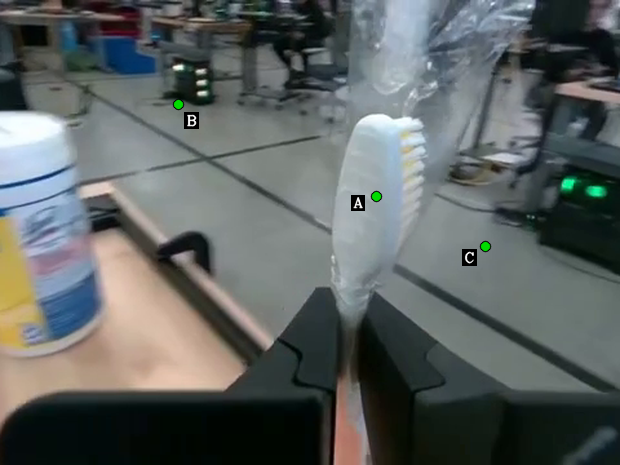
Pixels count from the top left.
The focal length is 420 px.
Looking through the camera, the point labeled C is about 238 centimetres away.
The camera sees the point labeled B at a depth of 469 centimetres.
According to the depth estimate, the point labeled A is 8 centimetres from the camera.
